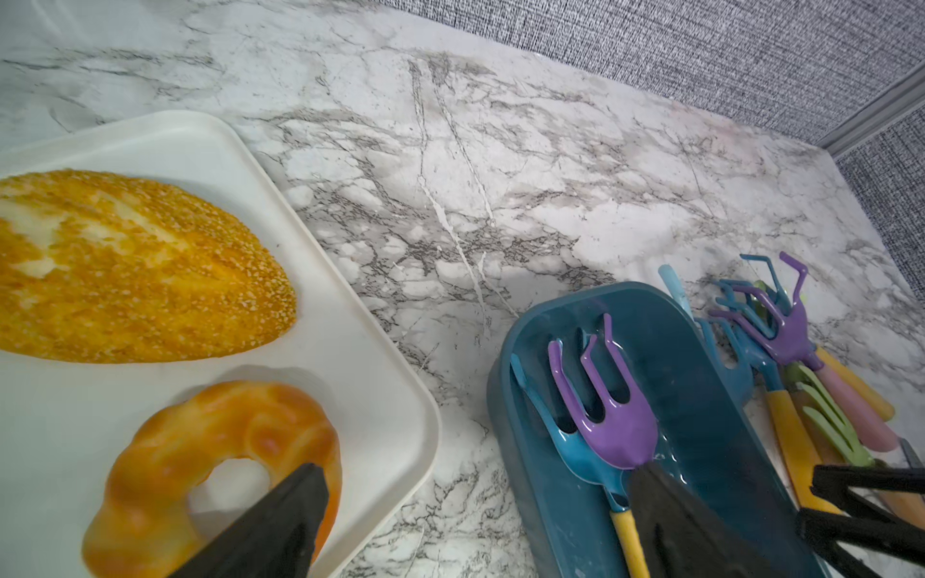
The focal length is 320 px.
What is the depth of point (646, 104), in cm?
45.9
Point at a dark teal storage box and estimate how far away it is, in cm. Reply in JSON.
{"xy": [727, 470], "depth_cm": 22.1}
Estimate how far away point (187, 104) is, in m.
0.26
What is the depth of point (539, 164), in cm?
34.7
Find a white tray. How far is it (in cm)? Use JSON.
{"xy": [104, 398], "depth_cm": 17.3}
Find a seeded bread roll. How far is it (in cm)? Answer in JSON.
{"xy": [136, 275], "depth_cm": 15.3}
